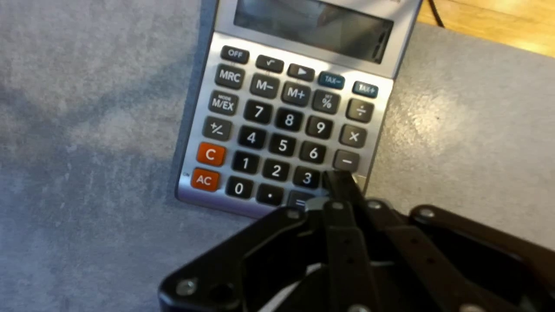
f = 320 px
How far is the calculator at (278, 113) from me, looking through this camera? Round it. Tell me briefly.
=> 0.17 m from the camera.
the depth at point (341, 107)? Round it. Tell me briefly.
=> Around 0.17 m.
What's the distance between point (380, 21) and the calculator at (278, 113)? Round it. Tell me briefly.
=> Straight line: 0.07 m.
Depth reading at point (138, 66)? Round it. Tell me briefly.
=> 0.18 m from the camera.
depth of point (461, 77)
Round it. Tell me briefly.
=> Roughly 0.19 m.
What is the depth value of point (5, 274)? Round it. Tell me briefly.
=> Point (5, 274) sits about 0.18 m away.
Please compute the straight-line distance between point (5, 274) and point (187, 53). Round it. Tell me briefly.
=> Just about 0.16 m.
